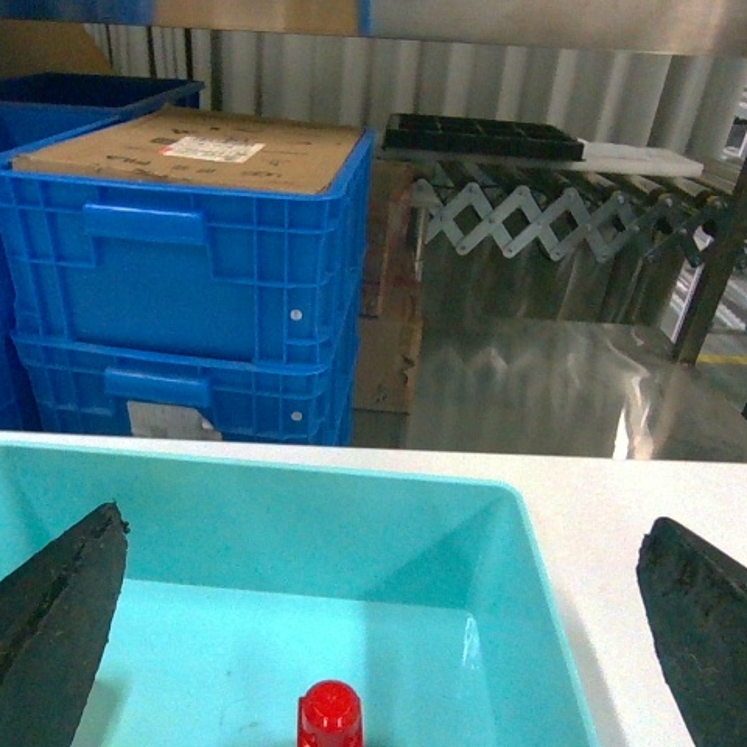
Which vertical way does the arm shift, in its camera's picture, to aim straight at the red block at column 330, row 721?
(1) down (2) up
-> (1) down
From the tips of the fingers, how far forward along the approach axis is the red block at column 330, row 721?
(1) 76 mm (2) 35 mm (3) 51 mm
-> (1) 76 mm
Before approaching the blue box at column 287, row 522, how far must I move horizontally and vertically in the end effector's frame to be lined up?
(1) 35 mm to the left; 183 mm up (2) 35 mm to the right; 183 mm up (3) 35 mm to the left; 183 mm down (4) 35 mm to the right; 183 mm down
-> (3) 35 mm to the left; 183 mm down
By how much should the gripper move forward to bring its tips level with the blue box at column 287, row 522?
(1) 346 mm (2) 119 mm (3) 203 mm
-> (3) 203 mm
